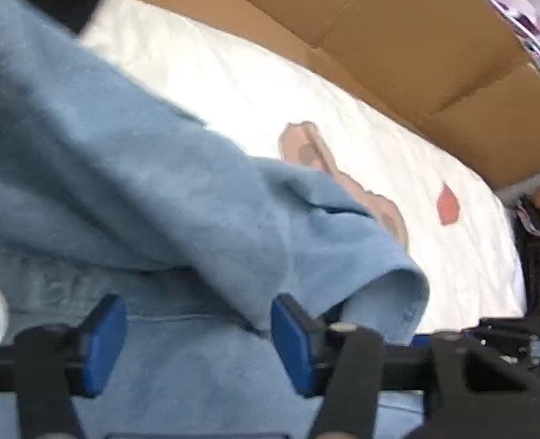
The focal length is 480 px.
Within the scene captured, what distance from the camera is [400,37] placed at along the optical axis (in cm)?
52.5

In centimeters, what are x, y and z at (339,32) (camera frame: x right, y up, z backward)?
(8.8, 22.2, -54.0)

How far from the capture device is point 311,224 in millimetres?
325

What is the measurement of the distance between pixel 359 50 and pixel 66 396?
1.831ft

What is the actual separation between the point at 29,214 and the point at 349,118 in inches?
15.89

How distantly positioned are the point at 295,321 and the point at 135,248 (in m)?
0.12

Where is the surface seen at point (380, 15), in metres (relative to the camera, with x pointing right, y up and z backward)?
(0.134, 0.232, -0.509)

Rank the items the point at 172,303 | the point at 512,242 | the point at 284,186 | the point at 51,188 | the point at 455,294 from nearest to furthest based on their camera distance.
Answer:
the point at 51,188
the point at 172,303
the point at 284,186
the point at 455,294
the point at 512,242

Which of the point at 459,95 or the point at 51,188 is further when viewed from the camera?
the point at 459,95

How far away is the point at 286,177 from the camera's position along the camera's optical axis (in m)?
0.33

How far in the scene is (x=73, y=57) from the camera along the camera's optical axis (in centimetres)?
17.1

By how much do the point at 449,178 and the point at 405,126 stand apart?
0.310 ft

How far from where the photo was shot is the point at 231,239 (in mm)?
210

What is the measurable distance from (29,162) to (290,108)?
321 mm

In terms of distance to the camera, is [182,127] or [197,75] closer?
[182,127]

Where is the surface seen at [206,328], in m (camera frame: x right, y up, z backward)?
(-0.033, -0.060, -0.254)

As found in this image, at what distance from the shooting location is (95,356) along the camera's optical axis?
0.10 m

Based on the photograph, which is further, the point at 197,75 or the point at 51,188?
the point at 197,75

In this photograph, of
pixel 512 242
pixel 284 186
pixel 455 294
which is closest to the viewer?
pixel 284 186

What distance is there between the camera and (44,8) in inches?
9.48

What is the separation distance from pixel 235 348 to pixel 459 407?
19.7 cm

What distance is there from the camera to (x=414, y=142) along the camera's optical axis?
60.1cm

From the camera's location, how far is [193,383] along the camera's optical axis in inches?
9.37
